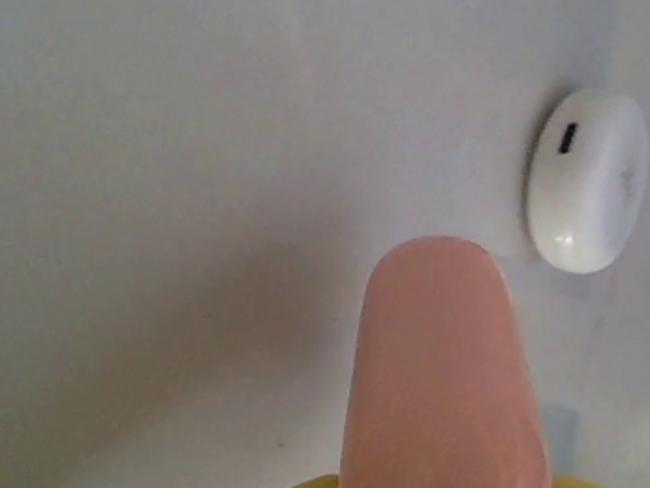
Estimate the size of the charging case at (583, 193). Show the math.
Actual size ~ 4.7 cm
Opposite edges: (564, 271), (608, 94)
Apparent size = sqrt((608 - 564)**2 + (271 - 94)**2) = 182 px
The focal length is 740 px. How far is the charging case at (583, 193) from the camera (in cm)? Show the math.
Distance = focal length * actual size / apparent size = 740 * 4.7 / 182 = 19.1 cm
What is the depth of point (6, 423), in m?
0.08
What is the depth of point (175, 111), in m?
0.09
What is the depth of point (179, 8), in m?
0.09
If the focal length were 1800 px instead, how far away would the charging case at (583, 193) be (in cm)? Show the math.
Distance = focal length * actual size / apparent size = 1800 * 4.7 / 182 = 46.5 cm
